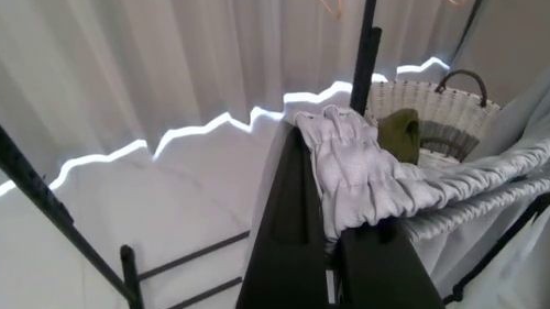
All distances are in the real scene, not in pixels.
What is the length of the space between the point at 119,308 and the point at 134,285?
76 mm

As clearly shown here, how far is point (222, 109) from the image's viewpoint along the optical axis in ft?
5.178

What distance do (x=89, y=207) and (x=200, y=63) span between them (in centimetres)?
68.0

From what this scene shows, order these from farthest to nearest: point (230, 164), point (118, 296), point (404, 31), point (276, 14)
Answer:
1. point (404, 31)
2. point (230, 164)
3. point (276, 14)
4. point (118, 296)

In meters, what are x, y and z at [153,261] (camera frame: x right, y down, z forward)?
(-0.402, 0.356, 1.215)

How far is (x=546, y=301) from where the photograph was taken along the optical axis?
108.1 cm

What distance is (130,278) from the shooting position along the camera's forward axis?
44.60 inches

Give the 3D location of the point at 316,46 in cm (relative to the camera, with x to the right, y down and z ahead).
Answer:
(18.3, -46.7, 152.4)

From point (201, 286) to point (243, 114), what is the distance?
73.9cm

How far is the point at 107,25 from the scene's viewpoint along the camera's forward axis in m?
1.135

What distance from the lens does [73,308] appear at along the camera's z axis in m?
1.113

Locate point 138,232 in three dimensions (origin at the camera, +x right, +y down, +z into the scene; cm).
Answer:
(-48.0, 27.6, 128.4)

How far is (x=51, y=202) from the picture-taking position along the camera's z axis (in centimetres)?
71.8

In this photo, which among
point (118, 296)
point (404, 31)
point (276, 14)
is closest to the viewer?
point (118, 296)

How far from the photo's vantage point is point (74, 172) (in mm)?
1452

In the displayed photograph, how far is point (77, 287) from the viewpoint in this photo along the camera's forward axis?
1152 mm

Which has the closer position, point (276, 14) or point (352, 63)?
point (276, 14)

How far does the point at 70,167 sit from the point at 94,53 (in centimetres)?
51.8

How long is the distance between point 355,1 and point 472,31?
583 millimetres

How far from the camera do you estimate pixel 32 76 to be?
1.167 metres

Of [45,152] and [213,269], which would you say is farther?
[45,152]

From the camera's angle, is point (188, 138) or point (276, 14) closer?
point (276, 14)

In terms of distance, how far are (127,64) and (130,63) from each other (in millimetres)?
12
